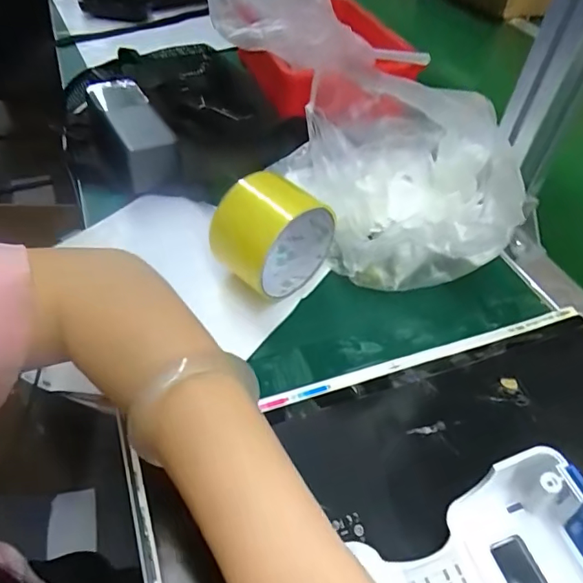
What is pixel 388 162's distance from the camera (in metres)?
0.426

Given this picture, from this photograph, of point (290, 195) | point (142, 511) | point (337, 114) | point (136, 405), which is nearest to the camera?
point (136, 405)

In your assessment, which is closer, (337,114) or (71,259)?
(71,259)

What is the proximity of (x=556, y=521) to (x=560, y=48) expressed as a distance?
12.57 inches

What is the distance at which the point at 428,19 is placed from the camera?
1.023 meters

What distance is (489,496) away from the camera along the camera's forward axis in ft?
0.883

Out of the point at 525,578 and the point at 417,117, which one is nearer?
the point at 525,578

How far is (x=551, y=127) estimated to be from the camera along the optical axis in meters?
0.388

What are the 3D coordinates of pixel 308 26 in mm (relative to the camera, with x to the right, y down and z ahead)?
(20, -309, 570)

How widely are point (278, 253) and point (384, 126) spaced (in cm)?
14.8

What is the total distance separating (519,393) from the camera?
0.344 metres

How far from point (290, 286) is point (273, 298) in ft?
0.075

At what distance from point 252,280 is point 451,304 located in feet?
0.514

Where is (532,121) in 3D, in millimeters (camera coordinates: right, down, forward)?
(192, -135, 389)

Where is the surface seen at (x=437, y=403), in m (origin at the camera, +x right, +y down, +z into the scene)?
(0.102, 0.078, 0.341)

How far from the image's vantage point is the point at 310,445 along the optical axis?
31.8 cm

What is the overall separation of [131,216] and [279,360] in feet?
0.787

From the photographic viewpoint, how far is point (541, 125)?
0.384 m

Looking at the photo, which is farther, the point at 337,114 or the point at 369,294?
the point at 337,114

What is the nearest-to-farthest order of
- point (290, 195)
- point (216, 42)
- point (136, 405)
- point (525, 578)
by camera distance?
point (136, 405)
point (525, 578)
point (290, 195)
point (216, 42)

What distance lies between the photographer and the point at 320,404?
0.332 metres

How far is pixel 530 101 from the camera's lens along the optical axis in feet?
1.274

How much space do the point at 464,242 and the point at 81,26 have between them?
833mm
